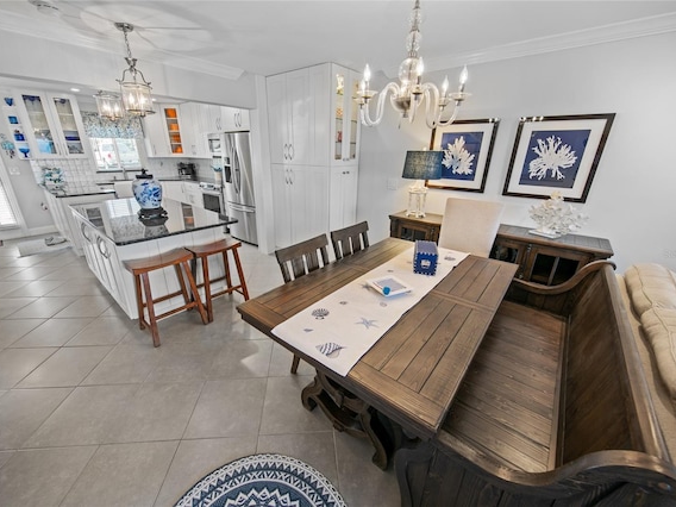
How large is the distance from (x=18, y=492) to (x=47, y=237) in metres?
5.11

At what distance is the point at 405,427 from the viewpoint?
0.90m

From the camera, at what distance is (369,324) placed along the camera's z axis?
1254 mm

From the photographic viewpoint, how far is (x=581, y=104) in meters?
2.37

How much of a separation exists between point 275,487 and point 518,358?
1.38m

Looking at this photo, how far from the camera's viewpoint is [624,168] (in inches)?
91.6

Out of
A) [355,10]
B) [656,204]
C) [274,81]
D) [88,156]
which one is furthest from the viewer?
[88,156]

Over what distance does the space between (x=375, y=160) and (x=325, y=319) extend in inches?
109

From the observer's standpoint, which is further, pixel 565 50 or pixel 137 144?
pixel 137 144

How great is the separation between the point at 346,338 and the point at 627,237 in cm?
276

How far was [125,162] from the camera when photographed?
5.33 metres

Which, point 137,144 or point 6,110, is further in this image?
point 137,144

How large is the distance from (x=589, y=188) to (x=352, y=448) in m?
2.84

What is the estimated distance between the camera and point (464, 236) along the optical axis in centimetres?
252

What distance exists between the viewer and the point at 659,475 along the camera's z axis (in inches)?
21.6

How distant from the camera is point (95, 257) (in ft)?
9.04

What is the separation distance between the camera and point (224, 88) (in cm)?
317

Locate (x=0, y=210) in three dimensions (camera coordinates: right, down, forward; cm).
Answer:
(-582, -75, 432)

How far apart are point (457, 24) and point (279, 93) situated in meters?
2.18

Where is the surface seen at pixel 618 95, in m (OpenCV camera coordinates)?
(2.19, -1.24, 2.24)

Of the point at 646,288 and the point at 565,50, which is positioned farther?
the point at 565,50

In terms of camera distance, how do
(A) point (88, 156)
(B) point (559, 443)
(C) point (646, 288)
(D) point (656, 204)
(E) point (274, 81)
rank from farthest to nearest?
1. (A) point (88, 156)
2. (E) point (274, 81)
3. (D) point (656, 204)
4. (C) point (646, 288)
5. (B) point (559, 443)

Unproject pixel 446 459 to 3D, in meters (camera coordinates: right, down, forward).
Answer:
(0.37, 0.72, 0.96)
